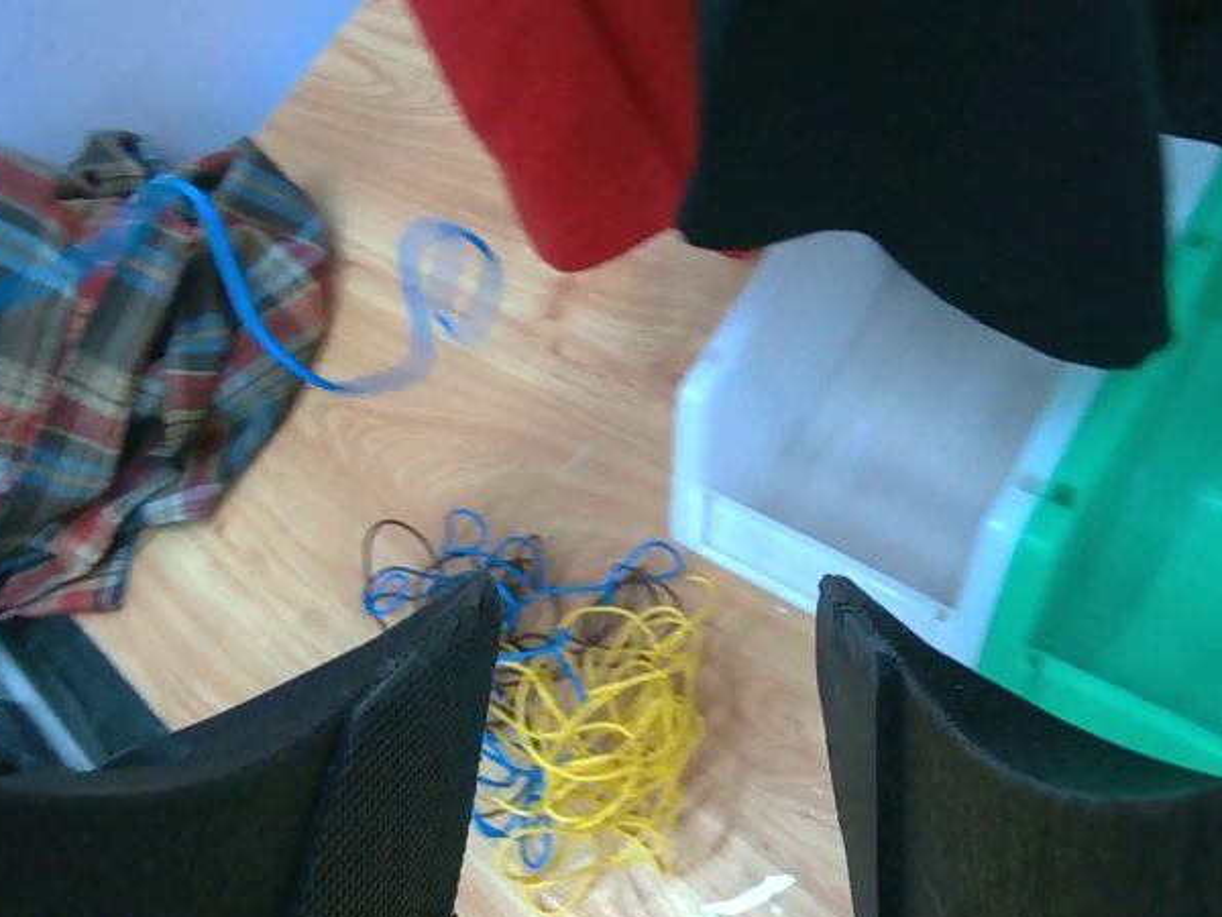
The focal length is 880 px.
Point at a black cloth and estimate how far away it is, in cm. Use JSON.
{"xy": [933, 123], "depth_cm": 16.5}
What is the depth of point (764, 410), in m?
0.331
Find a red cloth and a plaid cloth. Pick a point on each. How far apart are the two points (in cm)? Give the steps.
Red cloth: at (567, 70), depth ~ 21.7 cm
Plaid cloth: at (58, 418), depth ~ 43.6 cm
Difference in the image plane ~ 29.7 cm
Depth difference = 43.6 - 21.7 = 21.9 cm
Distance = sqrt(difference in the image plane**2 + depth difference**2) = sqrt(29.7**2 + 21.9**2) = 36.9 cm
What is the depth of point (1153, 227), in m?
0.170
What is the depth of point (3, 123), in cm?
52.4
